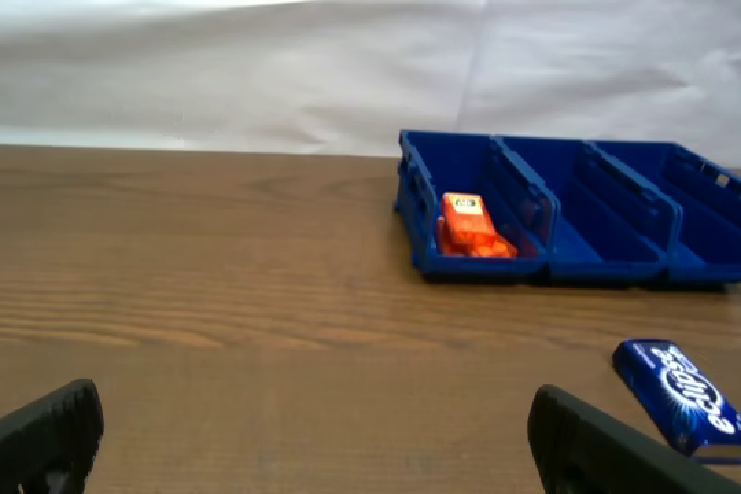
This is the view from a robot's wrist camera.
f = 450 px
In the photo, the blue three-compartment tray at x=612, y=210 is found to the right of the gripper.
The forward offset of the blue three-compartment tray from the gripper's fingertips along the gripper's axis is thirteen inches.
